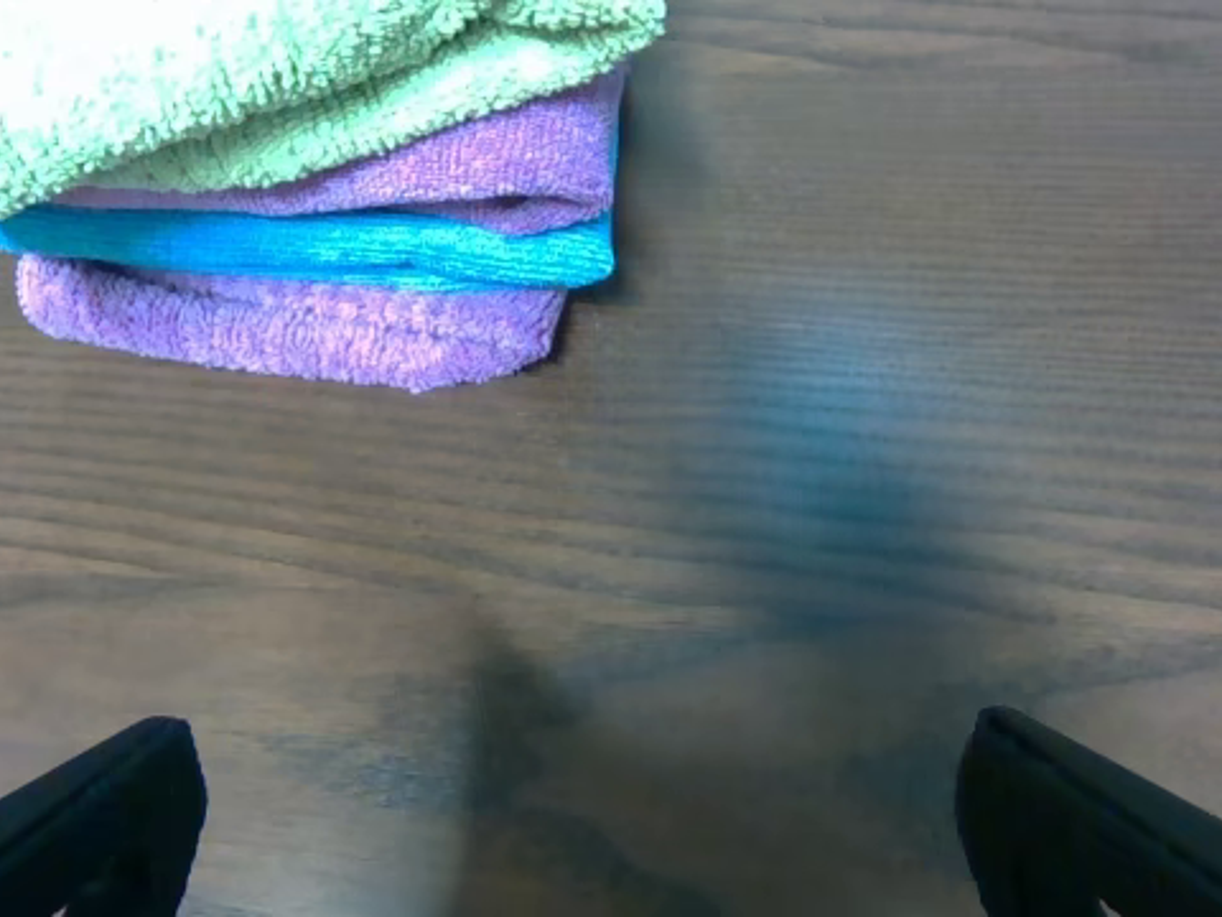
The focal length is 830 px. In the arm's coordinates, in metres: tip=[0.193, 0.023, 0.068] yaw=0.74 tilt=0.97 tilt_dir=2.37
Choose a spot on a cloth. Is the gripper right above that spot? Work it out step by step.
Cloth: pixel (367, 334)
Where the gripper would land: (590, 824)
Error right in the picture ≈ -0.057 m
Error up in the picture ≈ 0.117 m
Picture right, in the arm's axes = (cos(yaw), sin(yaw)) = (cos(0.74), sin(0.74)) = (0.738, 0.674)
Picture up, in the arm's axes = (-sin(yaw), cos(yaw)) = (-0.674, 0.738)
Move = error right * picture right + error up * picture up = -0.057 * (0.738, 0.674) + 0.117 * (-0.674, 0.738) = (-0.121, 0.048) m
New position = tip + move = (0.193, 0.023) + (-0.121, 0.048) = (0.072, 0.071) m
Distance to move = sqrt((-0.121)^2 + 0.048^2) = 0.130 m
Lined up (within 0.02 m)? 0.130 >= 0.02, so no
